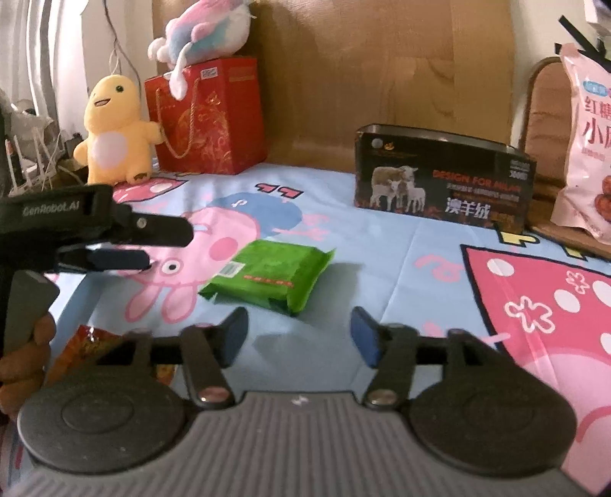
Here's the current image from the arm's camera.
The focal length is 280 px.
Estimate how far from the lens point (x=151, y=87) is. -> 0.416 m
Please tell me the depth of the red-orange crinkled foil packet at (x=89, y=345) as seen from the camera. -> 0.142 m
Any idea how far the red-orange crinkled foil packet at (x=89, y=345) is from point (x=306, y=335)? -> 0.143 m
